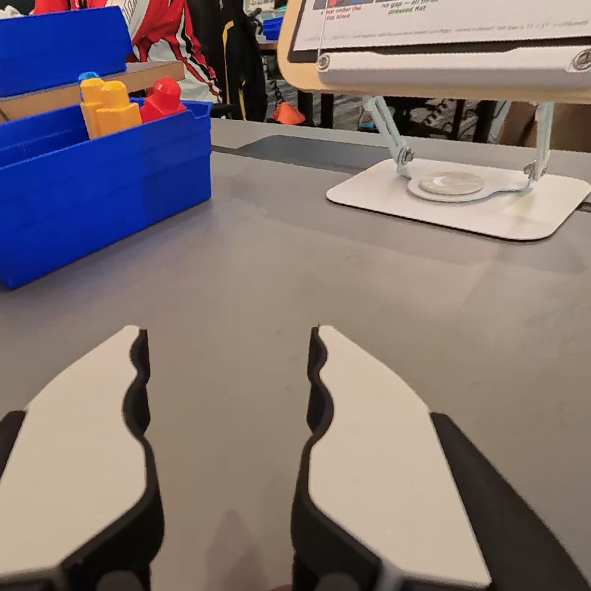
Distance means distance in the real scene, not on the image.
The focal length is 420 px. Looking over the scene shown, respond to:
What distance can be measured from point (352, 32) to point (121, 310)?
0.315m

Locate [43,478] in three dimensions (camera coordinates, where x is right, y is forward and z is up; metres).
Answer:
(-0.045, 0.064, -0.033)

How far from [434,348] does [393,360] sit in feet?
0.094

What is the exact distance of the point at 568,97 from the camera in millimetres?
337

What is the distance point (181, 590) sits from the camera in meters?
0.150

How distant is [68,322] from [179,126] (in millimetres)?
244

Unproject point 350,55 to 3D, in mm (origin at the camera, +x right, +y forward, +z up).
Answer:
(39, 397, 194)

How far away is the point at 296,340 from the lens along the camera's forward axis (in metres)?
0.292

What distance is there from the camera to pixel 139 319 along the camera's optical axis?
31.9cm

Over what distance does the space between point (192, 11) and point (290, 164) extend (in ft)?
4.165

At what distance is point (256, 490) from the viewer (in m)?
0.191

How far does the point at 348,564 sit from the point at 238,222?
432mm

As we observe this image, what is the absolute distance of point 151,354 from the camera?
0.923ft

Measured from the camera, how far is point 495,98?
364mm

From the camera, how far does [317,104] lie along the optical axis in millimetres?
3572

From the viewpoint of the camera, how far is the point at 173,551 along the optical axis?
6.45 inches

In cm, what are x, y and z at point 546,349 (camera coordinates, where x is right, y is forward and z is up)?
(15.1, 28.3, -3.7)
